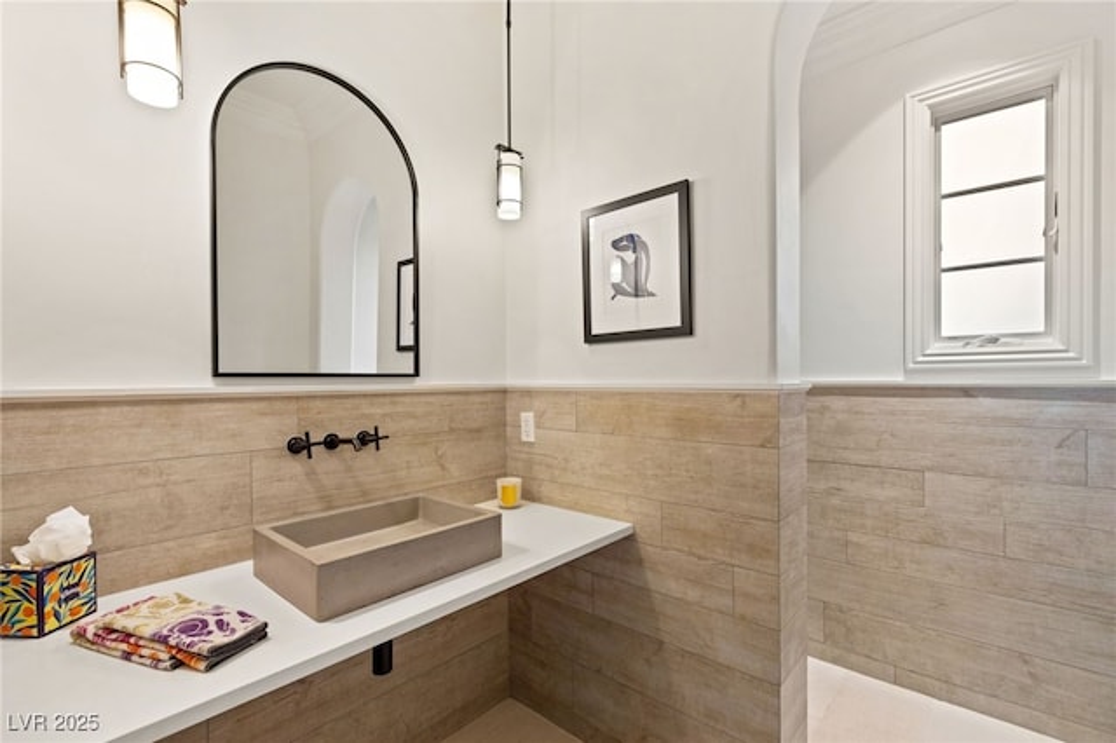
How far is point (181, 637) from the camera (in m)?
0.903
